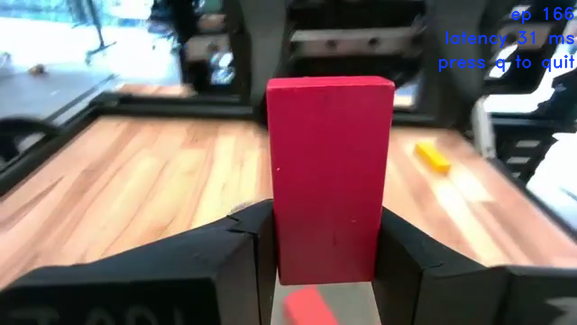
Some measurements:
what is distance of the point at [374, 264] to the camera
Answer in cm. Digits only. 8.7
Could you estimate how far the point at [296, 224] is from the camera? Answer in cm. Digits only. 8.5
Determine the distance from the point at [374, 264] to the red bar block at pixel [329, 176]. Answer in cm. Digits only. 3.1
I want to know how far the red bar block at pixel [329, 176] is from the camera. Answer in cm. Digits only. 7.9
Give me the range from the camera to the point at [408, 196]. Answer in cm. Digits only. 42.5
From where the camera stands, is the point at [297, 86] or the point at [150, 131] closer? point at [297, 86]
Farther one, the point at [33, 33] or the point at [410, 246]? point at [33, 33]
